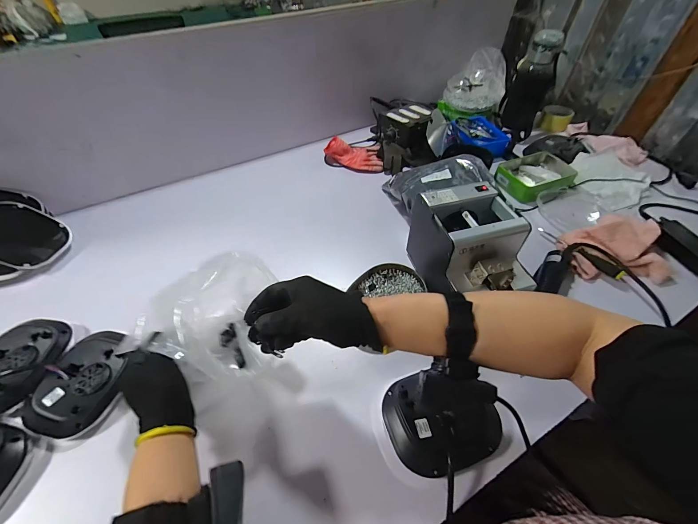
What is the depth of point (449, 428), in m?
0.372
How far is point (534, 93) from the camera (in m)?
0.764
